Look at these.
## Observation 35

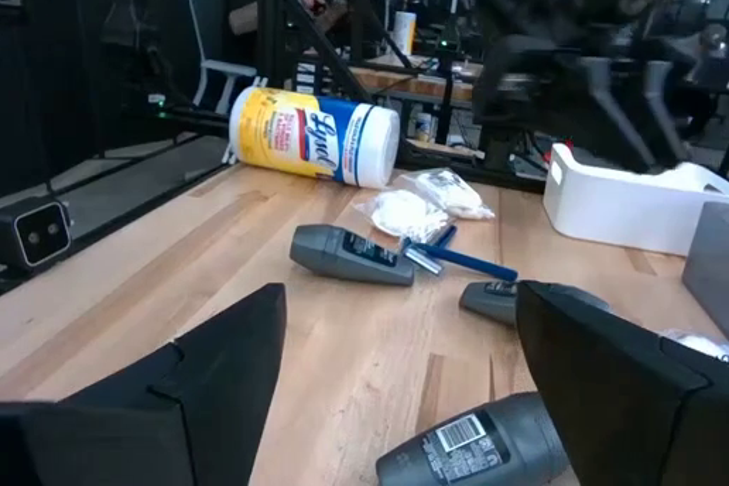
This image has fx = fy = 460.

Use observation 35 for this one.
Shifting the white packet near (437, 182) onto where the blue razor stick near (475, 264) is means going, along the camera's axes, 2 centimetres to the right, 9 centimetres down and 11 centimetres back.
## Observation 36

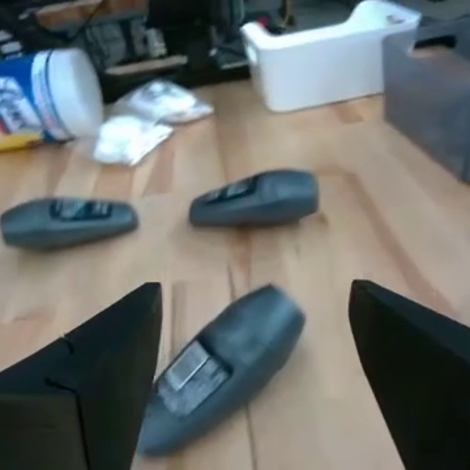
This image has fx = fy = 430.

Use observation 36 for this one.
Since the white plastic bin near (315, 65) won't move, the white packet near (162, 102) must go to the right in the image to meet it.
